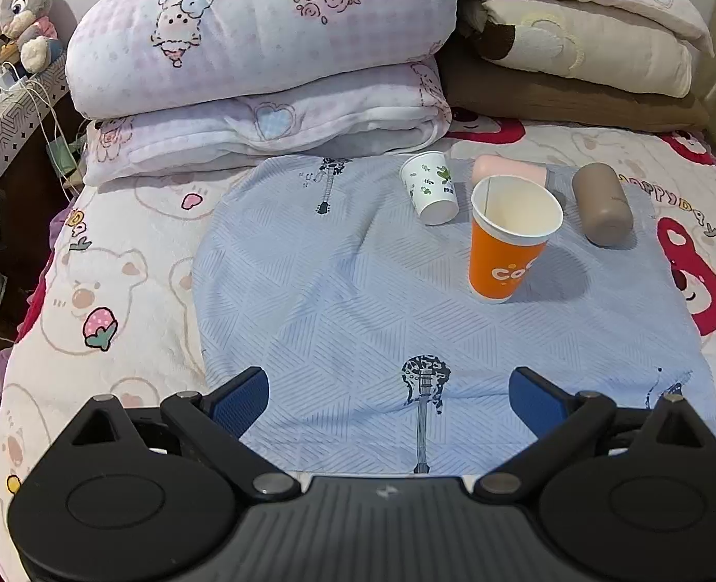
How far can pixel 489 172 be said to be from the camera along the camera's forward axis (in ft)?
1.619

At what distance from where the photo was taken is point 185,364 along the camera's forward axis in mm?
441

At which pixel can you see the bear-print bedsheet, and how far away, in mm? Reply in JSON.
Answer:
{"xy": [95, 282], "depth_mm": 513}

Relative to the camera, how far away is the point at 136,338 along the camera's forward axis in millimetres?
459

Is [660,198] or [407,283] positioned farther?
[660,198]

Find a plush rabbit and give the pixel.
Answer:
[25, 17]

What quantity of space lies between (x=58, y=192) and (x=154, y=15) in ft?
3.202

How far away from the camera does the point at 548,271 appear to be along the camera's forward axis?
1.500ft

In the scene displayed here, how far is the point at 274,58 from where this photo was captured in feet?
1.523

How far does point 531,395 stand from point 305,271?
0.393m

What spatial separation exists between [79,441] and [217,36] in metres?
0.543

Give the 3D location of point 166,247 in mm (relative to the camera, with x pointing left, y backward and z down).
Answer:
(295, -542, -64)

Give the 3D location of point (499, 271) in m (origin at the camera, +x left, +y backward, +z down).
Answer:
(-0.146, -0.382, -0.020)

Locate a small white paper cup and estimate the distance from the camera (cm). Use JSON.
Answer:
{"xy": [430, 192], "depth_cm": 47.4}

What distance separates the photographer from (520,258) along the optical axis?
356mm

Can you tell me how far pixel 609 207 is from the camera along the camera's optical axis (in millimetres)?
423

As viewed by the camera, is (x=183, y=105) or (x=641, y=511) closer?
(x=641, y=511)

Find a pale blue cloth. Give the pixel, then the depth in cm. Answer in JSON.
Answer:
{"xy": [328, 298], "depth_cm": 45.8}

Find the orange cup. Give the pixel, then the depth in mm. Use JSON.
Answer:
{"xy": [510, 243], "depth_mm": 337}

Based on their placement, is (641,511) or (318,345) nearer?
(641,511)

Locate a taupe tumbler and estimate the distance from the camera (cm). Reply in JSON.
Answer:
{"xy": [602, 204], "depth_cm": 43.2}

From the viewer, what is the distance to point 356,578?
0.039 metres

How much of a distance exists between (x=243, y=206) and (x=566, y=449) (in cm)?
56.1
